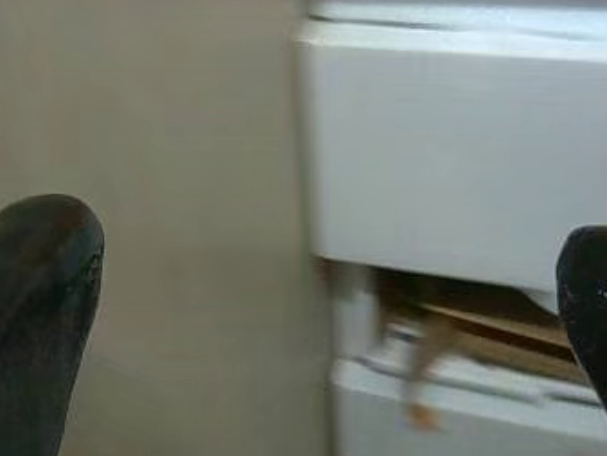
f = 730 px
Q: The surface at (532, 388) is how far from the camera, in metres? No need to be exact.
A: I'd say 0.51 metres.
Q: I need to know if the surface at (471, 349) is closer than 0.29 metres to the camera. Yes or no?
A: no
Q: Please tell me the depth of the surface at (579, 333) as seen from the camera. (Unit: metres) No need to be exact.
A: 0.10 metres from the camera.
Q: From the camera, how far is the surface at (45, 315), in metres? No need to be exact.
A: The depth is 0.08 metres.
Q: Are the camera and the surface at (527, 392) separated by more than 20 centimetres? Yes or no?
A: yes
